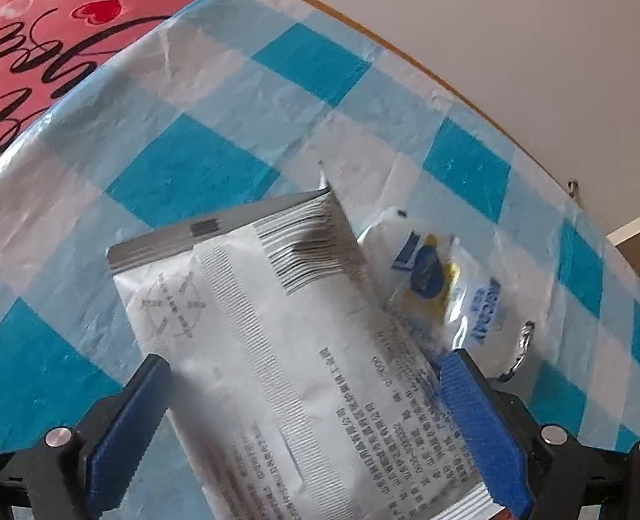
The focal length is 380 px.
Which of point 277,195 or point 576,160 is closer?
point 277,195

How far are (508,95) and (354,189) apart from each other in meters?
1.206

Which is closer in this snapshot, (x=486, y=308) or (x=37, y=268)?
(x=37, y=268)

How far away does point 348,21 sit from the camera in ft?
3.785

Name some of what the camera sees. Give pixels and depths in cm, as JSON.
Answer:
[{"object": "silver foil pouch", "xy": [287, 408], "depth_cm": 10.3}, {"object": "white squeeze pack", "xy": [442, 278], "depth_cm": 15.6}]

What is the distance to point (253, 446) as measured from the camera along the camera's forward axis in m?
0.101

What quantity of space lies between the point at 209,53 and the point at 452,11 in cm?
111.5

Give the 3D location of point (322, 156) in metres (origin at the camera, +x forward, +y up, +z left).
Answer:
(0.178, 0.050, -0.002)

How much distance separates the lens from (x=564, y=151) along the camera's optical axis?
1.105 metres

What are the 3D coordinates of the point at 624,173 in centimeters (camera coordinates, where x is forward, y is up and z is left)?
(100.2, 30.3, -109.5)

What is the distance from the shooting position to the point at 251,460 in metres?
0.100

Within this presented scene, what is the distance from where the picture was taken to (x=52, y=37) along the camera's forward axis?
0.269m

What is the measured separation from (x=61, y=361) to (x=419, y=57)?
4.387 ft

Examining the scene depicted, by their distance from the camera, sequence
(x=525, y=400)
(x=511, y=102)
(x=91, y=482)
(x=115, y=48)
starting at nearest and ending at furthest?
(x=91, y=482), (x=525, y=400), (x=115, y=48), (x=511, y=102)

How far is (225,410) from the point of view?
10.6 centimetres

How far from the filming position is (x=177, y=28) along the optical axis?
0.178 meters

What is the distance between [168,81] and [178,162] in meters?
0.052

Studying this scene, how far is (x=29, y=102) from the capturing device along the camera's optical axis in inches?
9.46
